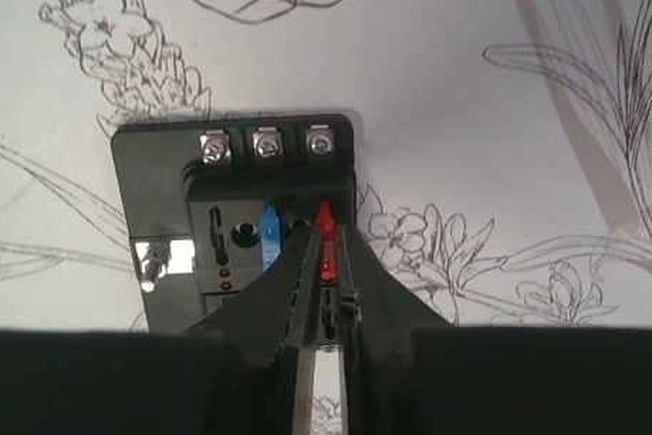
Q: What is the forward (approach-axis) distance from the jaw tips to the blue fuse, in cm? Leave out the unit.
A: 0.7
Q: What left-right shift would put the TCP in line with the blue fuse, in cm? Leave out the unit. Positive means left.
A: +1.3
